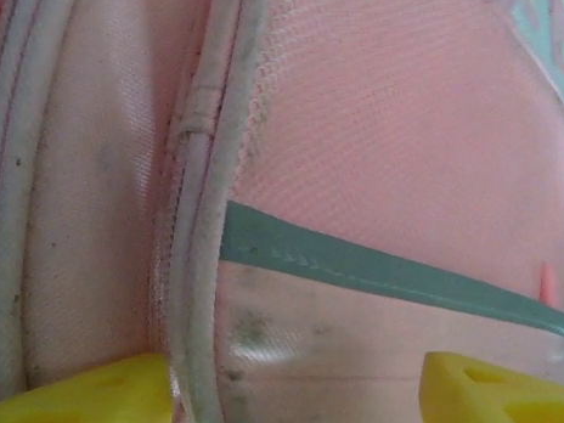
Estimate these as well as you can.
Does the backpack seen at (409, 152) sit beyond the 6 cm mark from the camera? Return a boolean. true
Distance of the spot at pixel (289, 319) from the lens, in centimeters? 8.9
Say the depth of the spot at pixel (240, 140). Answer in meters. 0.079
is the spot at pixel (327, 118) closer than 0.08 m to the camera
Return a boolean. false
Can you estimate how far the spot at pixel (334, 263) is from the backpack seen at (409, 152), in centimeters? 4.3
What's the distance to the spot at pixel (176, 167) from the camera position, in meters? 0.079
